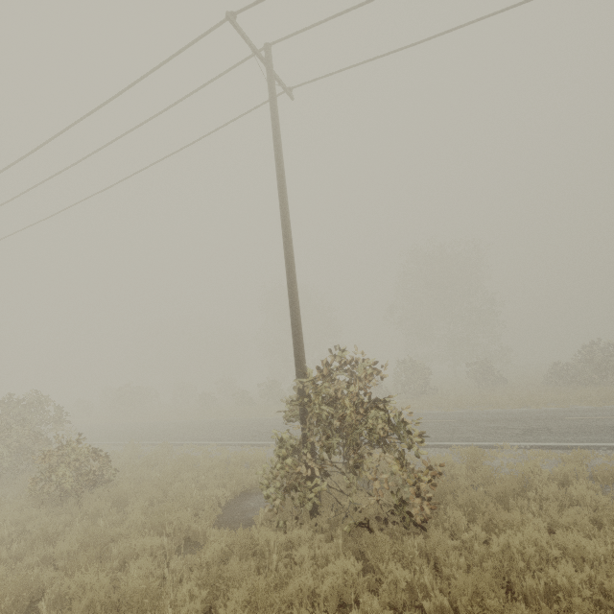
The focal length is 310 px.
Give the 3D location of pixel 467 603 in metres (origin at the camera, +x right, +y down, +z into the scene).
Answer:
(1.91, 3.52, 3.64)

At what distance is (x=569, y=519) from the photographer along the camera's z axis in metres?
5.36

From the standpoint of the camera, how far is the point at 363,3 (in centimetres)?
757

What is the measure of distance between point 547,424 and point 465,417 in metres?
3.34

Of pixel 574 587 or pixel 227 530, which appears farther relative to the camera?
pixel 227 530

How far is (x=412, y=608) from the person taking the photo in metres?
4.33

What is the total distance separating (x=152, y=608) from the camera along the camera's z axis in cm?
418

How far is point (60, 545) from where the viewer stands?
5.98 m

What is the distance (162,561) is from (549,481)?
348 inches

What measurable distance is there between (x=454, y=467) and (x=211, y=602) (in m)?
6.98

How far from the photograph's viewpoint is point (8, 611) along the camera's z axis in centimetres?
471

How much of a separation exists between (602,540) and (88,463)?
12.4 m

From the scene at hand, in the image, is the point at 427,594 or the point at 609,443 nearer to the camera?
the point at 427,594

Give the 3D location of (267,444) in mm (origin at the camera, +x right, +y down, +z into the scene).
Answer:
(-1799, 6222, 13875)

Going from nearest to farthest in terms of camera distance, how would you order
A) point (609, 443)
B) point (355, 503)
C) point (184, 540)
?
point (355, 503) < point (184, 540) < point (609, 443)

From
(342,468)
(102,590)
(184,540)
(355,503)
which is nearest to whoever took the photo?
(102,590)

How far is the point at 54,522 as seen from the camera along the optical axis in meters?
7.36

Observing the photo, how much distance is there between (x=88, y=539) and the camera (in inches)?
247

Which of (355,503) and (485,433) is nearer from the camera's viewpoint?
(355,503)

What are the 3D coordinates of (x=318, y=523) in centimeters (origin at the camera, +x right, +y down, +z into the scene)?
(24, 435, 618)
